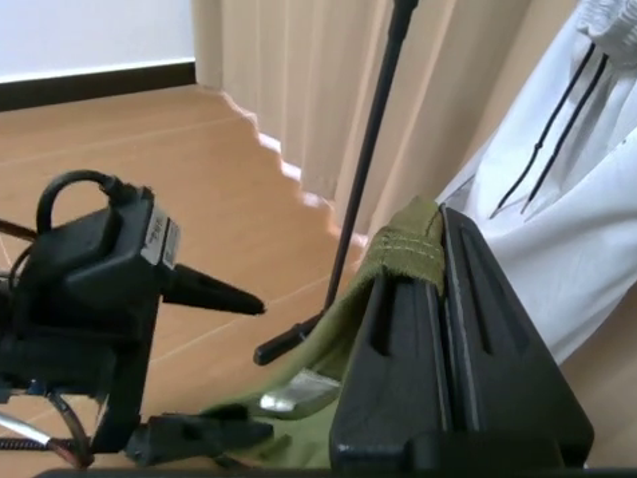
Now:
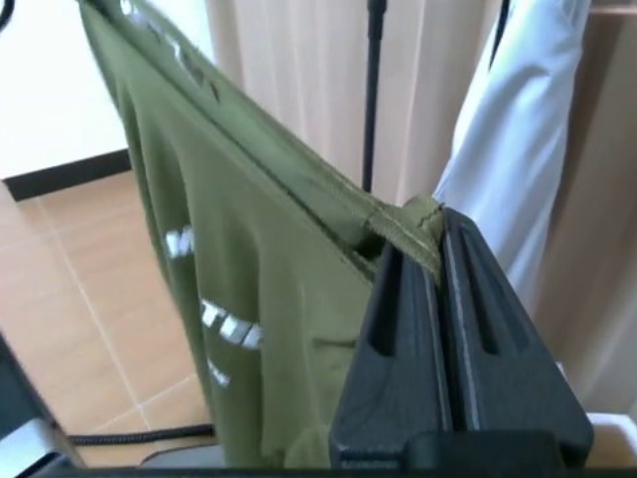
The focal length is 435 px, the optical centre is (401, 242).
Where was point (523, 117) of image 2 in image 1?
[609, 256]
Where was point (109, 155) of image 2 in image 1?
[52, 87]
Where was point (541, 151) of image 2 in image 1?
[614, 292]
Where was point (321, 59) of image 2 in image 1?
[322, 36]
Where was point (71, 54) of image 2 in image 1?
out of view
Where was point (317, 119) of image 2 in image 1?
[306, 101]
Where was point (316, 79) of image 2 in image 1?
[312, 57]
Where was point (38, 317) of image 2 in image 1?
out of view
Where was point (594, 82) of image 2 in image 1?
out of view
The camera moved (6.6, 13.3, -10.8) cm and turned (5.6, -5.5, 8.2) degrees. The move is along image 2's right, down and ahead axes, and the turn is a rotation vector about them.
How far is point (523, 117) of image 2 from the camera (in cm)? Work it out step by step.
Same point in image 1: (609, 256)
Lens distortion: small
Without the rotation = (609, 256) rotated by (-5.6, 5.5, -8.2) degrees = (667, 266)
Disparity in y = 266 - 117 = 149 px
Pixels from centre = 266 - 242 = 24 px
Depth = (focal length · move down - pixels from centre · move ahead) / disparity = (435 · 13.3 - 24 · (-10.8)) / 149 = (5785.5 - (-259.2)) / 149 = 6044.7 / 149 = 40.6 cm
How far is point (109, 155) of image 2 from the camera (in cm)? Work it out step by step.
Same point in image 1: (52, 87)
Lens distortion: too large to triangulate
Estimated depth ≈ 172.7 cm
